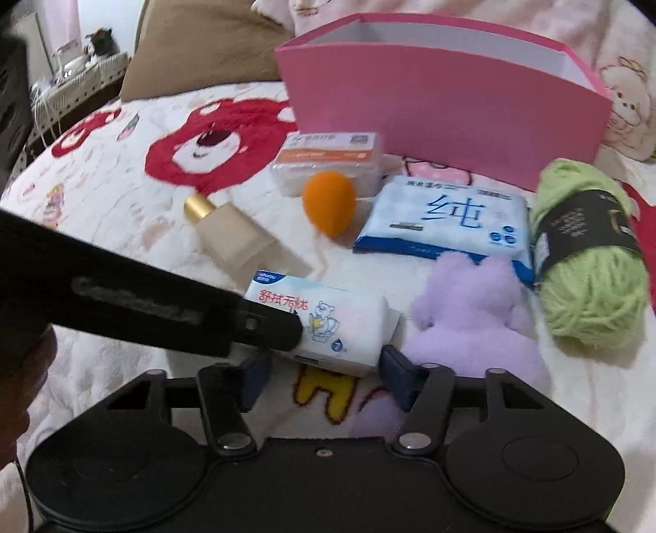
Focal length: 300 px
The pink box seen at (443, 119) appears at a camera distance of 7.7 in.
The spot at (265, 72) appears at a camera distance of 14.7 in.
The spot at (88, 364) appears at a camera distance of 6.6 in.
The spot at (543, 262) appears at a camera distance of 5.2 in.
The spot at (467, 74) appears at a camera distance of 6.1 in.
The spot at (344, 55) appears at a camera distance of 6.9 in.
